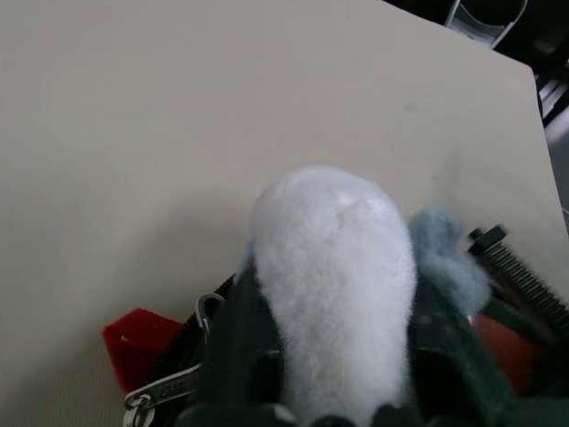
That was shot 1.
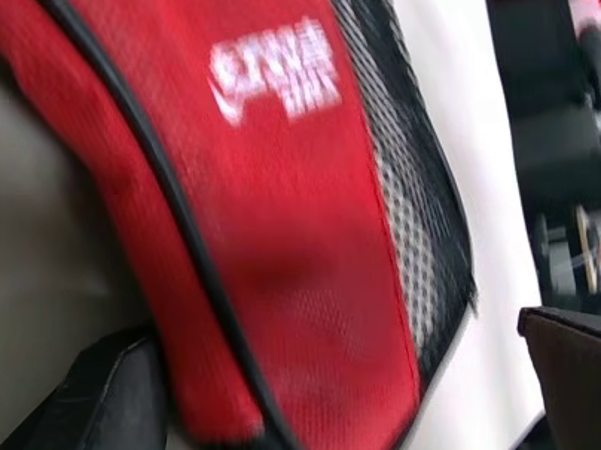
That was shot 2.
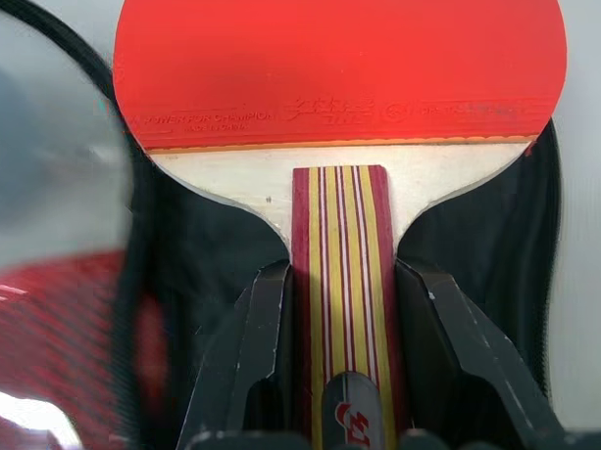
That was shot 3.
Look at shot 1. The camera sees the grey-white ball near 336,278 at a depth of 5.9 cm.
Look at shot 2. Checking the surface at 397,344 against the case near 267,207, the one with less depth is the case near 267,207.
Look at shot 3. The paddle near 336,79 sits 11.3 cm from the camera.
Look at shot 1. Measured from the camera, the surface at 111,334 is 10.3 cm away.
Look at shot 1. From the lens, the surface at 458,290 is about 7.9 cm away.
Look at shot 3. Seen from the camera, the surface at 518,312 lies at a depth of 13.3 cm.
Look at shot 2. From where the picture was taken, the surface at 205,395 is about 8.8 cm away.
